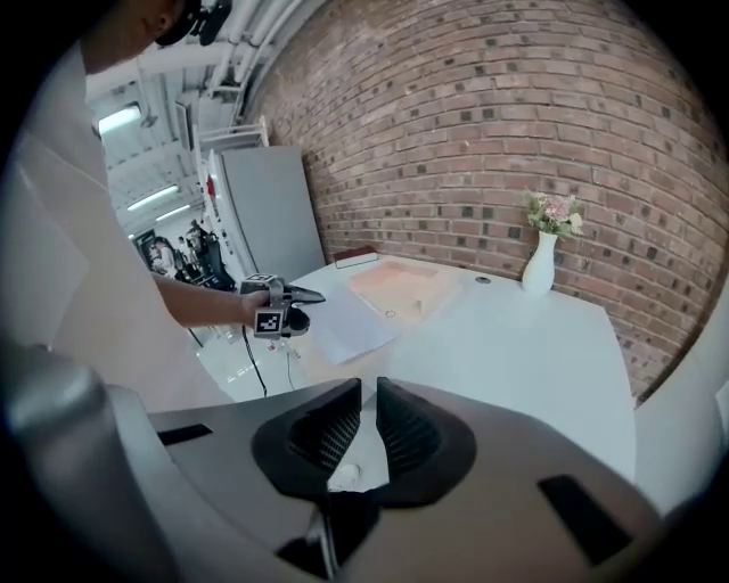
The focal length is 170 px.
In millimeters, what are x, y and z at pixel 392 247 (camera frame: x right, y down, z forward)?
(160, -252, 955)

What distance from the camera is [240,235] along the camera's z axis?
35.51 inches

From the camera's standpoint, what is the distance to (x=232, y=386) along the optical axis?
47.85 inches

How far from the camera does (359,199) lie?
0.96m

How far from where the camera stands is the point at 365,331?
0.46m

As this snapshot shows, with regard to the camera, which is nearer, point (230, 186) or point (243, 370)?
point (230, 186)

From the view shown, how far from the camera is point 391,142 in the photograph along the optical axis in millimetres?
662

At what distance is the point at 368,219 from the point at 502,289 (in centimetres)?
78.3

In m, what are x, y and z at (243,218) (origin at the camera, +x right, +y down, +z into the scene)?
(-0.737, -0.452, 0.880)

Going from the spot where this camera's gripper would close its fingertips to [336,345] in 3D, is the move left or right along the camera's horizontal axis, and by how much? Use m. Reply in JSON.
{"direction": "left", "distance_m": 0.064}

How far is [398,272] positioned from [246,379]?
1583mm

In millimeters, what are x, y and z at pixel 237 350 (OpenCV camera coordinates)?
(-1416, 651, 1626)

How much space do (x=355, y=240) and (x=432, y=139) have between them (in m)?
0.74

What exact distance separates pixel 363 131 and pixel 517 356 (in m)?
1.12

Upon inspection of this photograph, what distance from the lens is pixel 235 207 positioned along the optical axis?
829 millimetres

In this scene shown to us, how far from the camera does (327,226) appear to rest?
1.28m

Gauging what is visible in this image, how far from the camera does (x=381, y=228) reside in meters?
0.95

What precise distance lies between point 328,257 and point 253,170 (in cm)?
87.2

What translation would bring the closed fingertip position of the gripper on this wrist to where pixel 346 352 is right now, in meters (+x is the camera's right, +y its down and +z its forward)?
(-0.035, 0.094, 0.299)

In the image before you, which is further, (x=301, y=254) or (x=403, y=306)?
(x=301, y=254)

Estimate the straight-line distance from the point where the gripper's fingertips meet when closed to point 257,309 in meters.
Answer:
0.27

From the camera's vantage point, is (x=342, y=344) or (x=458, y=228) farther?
(x=458, y=228)

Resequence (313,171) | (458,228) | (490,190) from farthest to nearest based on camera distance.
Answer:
1. (313,171)
2. (458,228)
3. (490,190)

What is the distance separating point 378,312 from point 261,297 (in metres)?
0.33

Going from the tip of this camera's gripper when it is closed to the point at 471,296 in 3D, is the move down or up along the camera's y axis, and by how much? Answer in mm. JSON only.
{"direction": "up", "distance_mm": 38}

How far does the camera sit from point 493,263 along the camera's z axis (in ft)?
2.01

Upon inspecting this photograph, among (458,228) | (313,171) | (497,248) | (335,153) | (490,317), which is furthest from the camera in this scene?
(313,171)
